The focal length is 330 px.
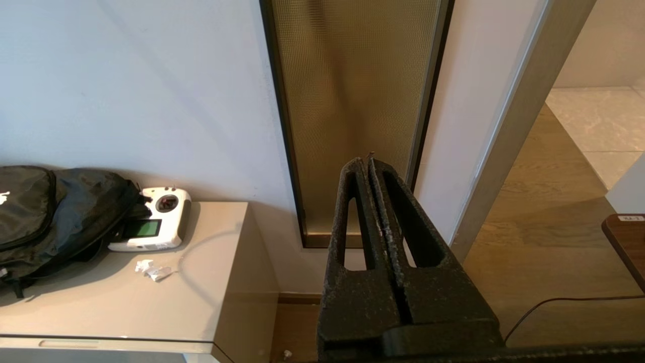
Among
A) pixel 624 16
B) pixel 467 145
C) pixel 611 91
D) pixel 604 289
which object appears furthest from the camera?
pixel 611 91

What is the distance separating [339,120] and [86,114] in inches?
20.41

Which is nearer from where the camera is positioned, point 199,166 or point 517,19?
point 517,19

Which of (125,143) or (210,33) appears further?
(125,143)

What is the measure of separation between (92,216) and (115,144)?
16.4 centimetres

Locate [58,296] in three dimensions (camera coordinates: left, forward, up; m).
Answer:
(0.565, 0.689, -0.242)

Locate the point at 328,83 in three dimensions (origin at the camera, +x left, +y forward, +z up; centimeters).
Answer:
(-0.8, 60.2, 18.0)

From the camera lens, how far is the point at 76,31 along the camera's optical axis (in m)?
0.540

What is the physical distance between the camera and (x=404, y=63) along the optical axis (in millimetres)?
566

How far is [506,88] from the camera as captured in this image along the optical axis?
0.585 metres

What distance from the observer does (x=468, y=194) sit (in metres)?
0.802

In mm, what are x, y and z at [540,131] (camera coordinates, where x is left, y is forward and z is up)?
(-1363, 2050, 316)

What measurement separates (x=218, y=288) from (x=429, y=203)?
54.2cm

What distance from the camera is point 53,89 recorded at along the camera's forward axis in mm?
627

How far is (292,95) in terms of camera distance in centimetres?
62.4

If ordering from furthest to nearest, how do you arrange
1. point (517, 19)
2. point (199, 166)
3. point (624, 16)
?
point (624, 16) → point (199, 166) → point (517, 19)

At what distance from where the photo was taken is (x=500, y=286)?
1408 millimetres

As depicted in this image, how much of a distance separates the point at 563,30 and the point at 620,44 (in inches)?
91.96

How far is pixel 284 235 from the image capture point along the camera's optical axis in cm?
98.4

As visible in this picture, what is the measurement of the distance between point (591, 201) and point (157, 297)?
2.023 meters

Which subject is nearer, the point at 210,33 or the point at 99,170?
the point at 210,33

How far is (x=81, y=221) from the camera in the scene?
2.207 ft

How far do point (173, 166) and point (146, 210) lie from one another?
12.4 centimetres
